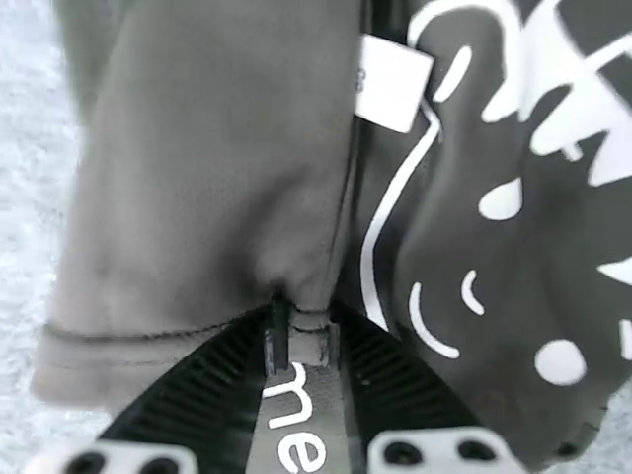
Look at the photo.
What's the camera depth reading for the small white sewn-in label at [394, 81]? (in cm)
The range from the camera to the small white sewn-in label at [394, 81] is 10.2 centimeters.
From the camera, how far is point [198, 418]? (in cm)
In this image, the depth of point [198, 418] is roughly 8.5 centimeters.
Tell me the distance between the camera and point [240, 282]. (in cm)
The z-distance from the camera to point [240, 282] is 12.6 centimeters.
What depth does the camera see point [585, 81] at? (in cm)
Looking through the camera, point [585, 81] is about 10.2 centimeters away.
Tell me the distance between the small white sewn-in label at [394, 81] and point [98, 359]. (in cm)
The 3D distance between the small white sewn-in label at [394, 81] and point [98, 359] comes to 11.1 centimeters.
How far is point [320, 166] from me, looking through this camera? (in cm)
The camera depth at point [320, 166] is 11.1 centimeters.
